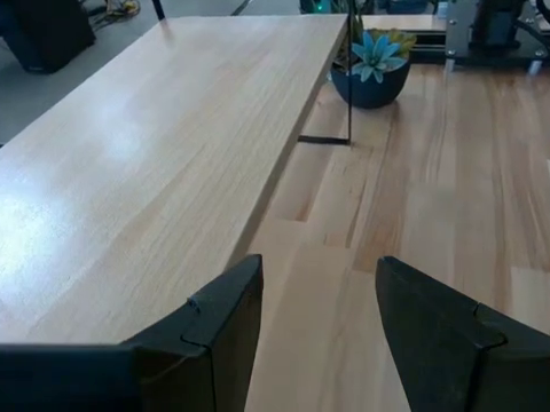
1. How far is the spot at pixel (x=241, y=181) to the spot at pixel (x=449, y=39)?
A: 487 millimeters B: 1016 millimeters
A
2. How long would a straight line from the spot at pixel (x=136, y=161) to the spot at pixel (x=225, y=372) be?
A: 279 millimeters B: 80 millimeters C: 121 millimeters D: 184 millimeters
D
3. What distance separates the spot at pixel (x=241, y=181) from the camera?
A: 874 millimeters B: 196 millimeters C: 414 millimeters D: 93 millimeters
B
4. What's the distance from my viewpoint to the spot at pixel (x=186, y=177)?
A: 144 millimeters B: 206 millimeters
B
5. distance camera the spot at pixel (x=449, y=39)
A: 527 millimeters B: 1093 millimeters C: 254 millimeters
A
6. closer to camera: the spot at pixel (x=225, y=372) or the spot at pixel (x=136, y=161)?
A: the spot at pixel (x=225, y=372) B: the spot at pixel (x=136, y=161)
A
7. whether the spot at pixel (x=214, y=223) is farther from the viewer than the spot at pixel (x=502, y=244)
A: No B: Yes
A
8. Straight-line distance, the spot at pixel (x=502, y=244) to the spot at pixel (x=214, y=223)?
A: 134 millimeters B: 261 millimeters C: 509 millimeters
B
